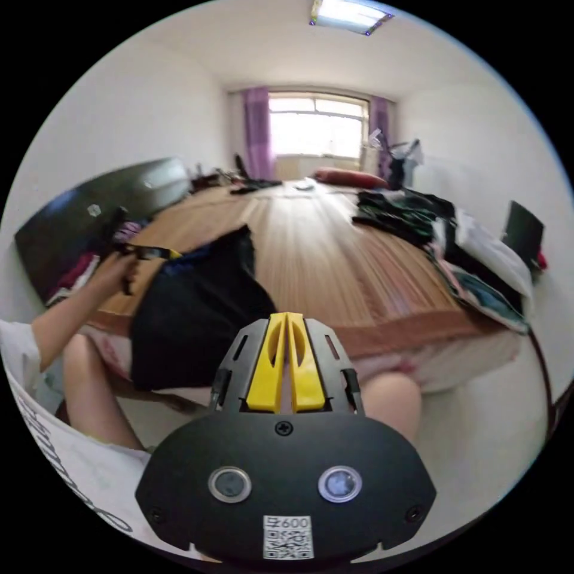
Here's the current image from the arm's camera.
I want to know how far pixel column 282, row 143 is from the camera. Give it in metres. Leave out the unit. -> 3.594
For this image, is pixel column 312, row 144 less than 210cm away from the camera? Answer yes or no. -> No
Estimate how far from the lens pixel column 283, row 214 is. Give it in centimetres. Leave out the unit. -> 92.5
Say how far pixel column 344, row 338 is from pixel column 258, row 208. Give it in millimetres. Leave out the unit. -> 1024
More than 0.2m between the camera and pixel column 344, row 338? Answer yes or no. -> Yes
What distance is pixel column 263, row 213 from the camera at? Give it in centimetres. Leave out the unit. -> 96.9
